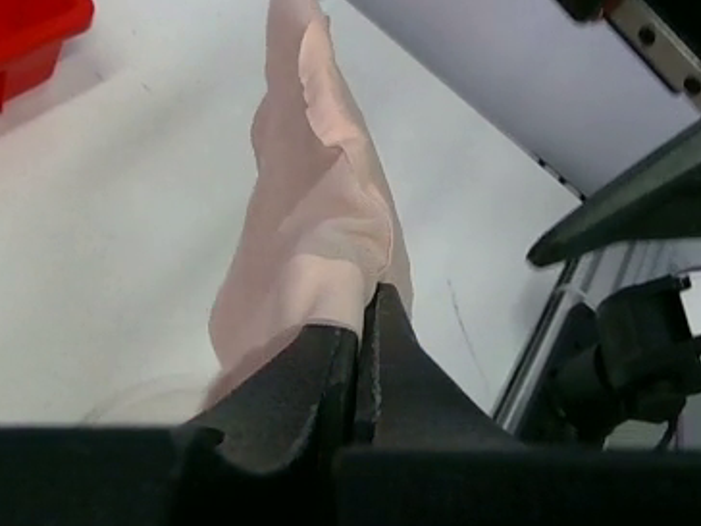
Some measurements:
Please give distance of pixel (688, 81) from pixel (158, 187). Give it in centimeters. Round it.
43

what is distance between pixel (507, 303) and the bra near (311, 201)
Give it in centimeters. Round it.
52

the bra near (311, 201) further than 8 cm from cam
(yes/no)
yes

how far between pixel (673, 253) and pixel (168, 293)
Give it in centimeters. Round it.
55

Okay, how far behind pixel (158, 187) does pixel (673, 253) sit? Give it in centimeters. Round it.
24

